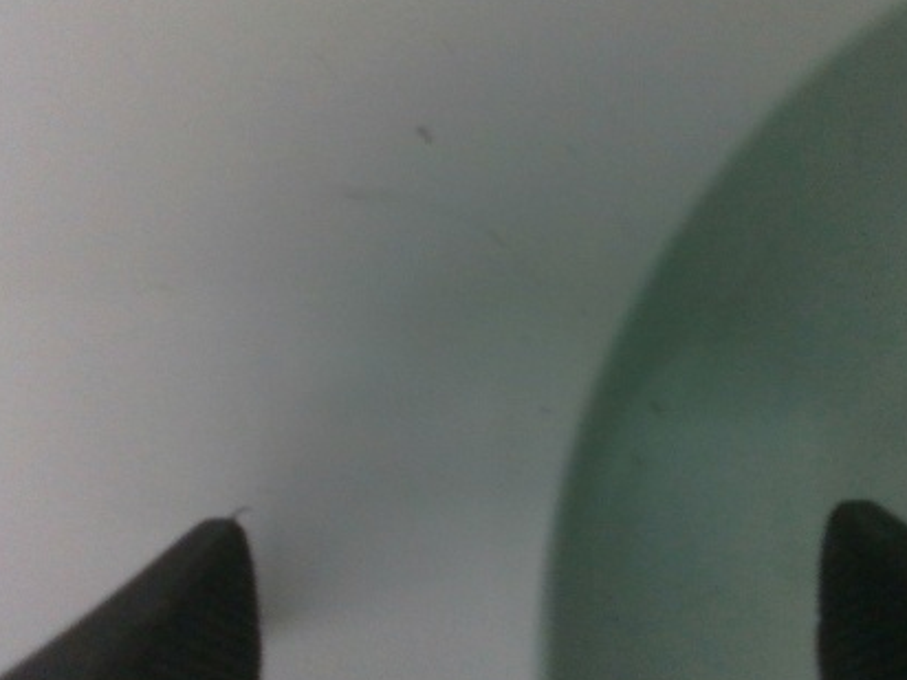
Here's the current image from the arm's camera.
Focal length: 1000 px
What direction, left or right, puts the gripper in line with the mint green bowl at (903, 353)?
My answer: right.

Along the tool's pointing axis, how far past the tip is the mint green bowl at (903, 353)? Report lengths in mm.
About 41 mm, forward only.

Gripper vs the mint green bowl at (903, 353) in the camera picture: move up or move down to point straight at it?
Needs to go up.

